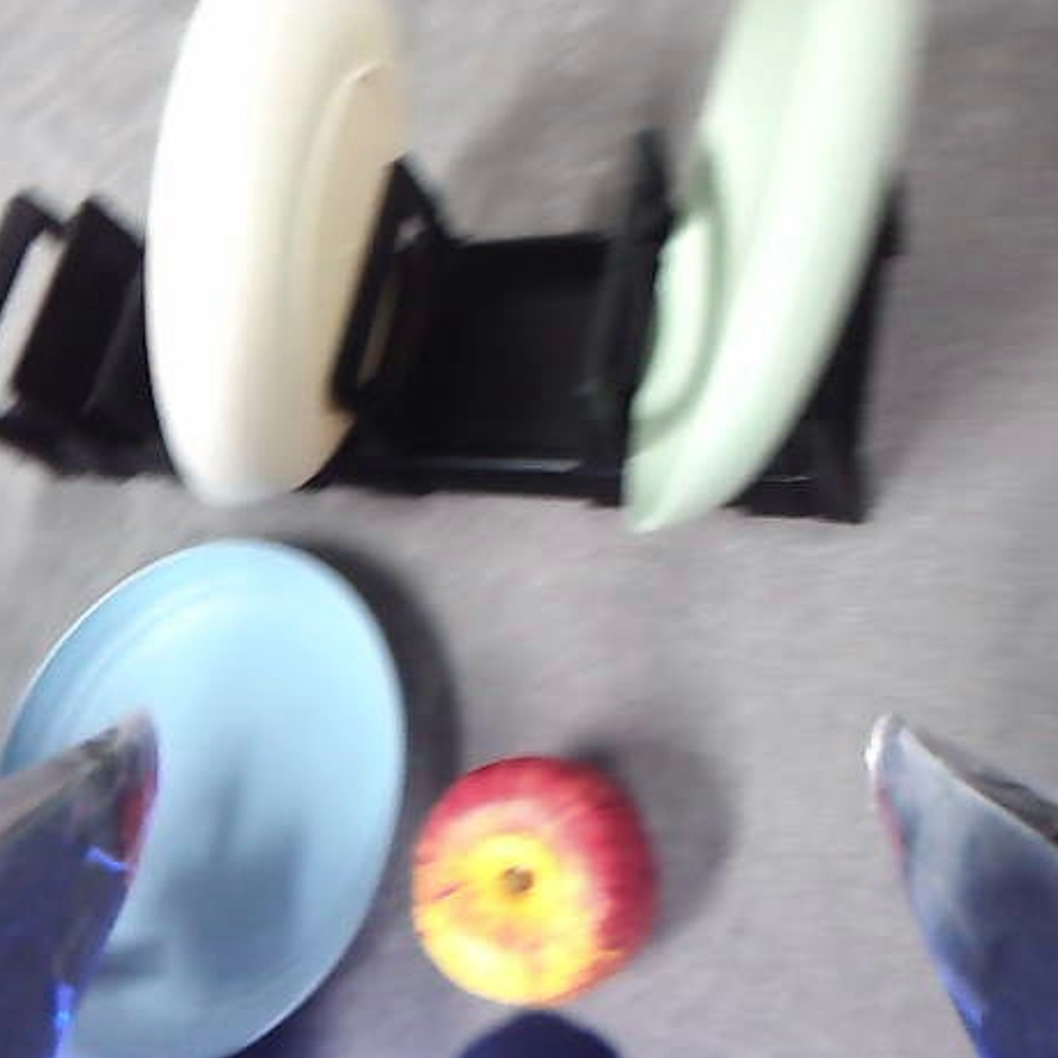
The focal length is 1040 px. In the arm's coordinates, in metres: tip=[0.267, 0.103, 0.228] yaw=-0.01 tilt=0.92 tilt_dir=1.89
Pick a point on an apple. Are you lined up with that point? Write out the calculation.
Apple: pixel (533, 860)
Where the gripper would land if lowered vertically: (796, 946)
Gap right in the image ≈ -0.069 m
Gap up in the image ≈ 0.021 m
Image right, in the arm's axes = (cos(yaw), sin(yaw)) = (cos(-0.01), sin(-0.01)) = (1.000, -0.010)
Image up, in the arm's axes = (-sin(yaw), cos(yaw)) = (0.010, 1.000)
Move = gap right × image right + gap up × image up = -0.069 × (1.000, -0.010) + 0.021 × (0.010, 1.000) = (-0.069, 0.022) m
Goal = tip + move = (0.267, 0.103) + (-0.069, 0.022) = (0.198, 0.125) m
Length of the move = √((-0.069)² + 0.022²) = 0.072 m
Lined up (within 0.02 m)? 0.072 ≥ 0.02, so no
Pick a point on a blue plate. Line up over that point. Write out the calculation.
Blue plate: pixel (257, 662)
Where the gripper would land if lowered vertically: (796, 946)
Gap right in the image ≈ -0.206 m
Gap up in the image ≈ 0.115 m
Image right, in the arm's axes = (cos(yaw), sin(yaw)) = (cos(-0.01), sin(-0.01)) = (1.000, -0.010)
Image up, in the arm's axes = (-sin(yaw), cos(yaw)) = (0.010, 1.000)
Move = gap right × image right + gap up × image up = -0.206 × (1.000, -0.010) + 0.115 × (0.010, 1.000) = (-0.205, 0.117) m
Goal = tip + move = (0.267, 0.103) + (-0.205, 0.117) = (0.062, 0.220) m
Length of the move = √((-0.205)² + 0.117²) = 0.236 m
Lined up before the move (within 0.02 m)? 0.236 ≥ 0.02, so no
